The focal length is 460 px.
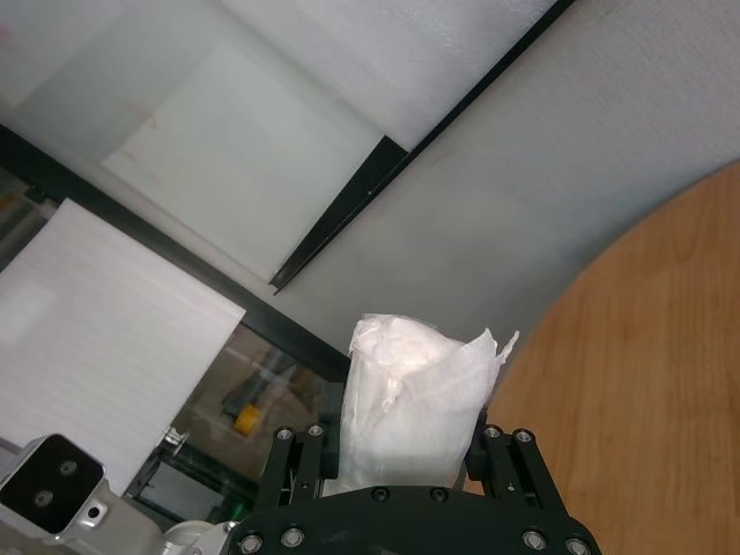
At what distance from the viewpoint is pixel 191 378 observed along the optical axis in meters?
2.14

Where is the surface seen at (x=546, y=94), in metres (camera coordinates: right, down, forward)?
(0.200, -0.211, 0.514)

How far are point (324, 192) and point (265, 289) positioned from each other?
1180 mm

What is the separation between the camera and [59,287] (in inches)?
79.23

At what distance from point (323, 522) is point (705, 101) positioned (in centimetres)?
52.5

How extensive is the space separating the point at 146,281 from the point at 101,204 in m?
0.42

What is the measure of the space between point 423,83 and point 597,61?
0.20 meters

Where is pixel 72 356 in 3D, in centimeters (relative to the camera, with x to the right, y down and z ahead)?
(-130.0, 33.5, 197.4)

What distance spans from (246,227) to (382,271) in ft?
1.78

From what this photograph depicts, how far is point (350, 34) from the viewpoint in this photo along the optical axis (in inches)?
21.90

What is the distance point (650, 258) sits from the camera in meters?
0.48

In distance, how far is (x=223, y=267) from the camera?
2128 mm

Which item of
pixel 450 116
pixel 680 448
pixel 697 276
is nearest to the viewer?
pixel 680 448

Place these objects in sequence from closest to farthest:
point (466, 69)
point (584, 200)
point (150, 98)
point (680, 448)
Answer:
point (680, 448), point (466, 69), point (584, 200), point (150, 98)

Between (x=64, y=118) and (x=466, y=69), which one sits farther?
(x=64, y=118)

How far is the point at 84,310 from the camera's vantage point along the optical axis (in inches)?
79.79

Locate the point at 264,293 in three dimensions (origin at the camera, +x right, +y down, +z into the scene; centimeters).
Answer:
(-49.9, 6.1, 215.3)

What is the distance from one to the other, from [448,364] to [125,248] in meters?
2.31

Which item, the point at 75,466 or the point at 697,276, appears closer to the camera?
the point at 75,466

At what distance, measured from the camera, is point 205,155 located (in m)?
1.18

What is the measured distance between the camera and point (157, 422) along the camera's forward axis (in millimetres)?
2054

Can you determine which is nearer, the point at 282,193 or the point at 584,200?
the point at 584,200

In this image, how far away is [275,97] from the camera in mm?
801
